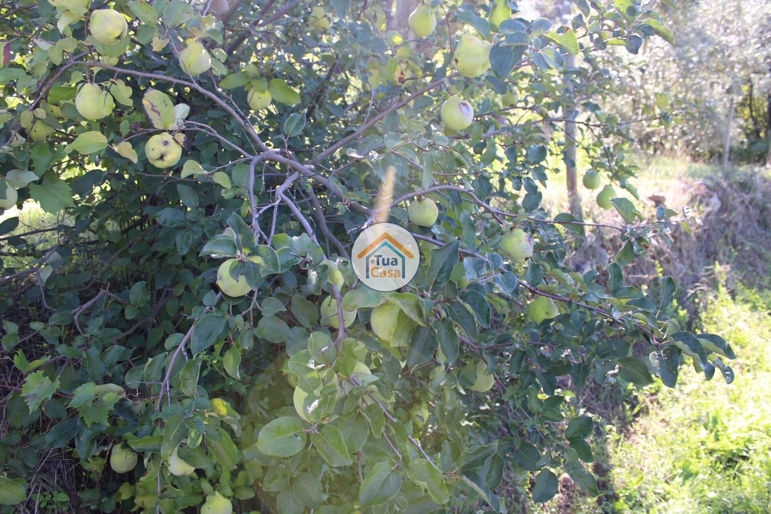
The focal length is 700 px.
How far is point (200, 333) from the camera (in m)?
1.538
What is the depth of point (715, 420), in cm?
370.0
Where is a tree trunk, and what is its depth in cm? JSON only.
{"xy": [572, 154], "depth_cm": 482.5}
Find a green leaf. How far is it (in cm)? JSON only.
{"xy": [281, 437], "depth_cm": 137.0}
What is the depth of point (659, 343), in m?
1.726
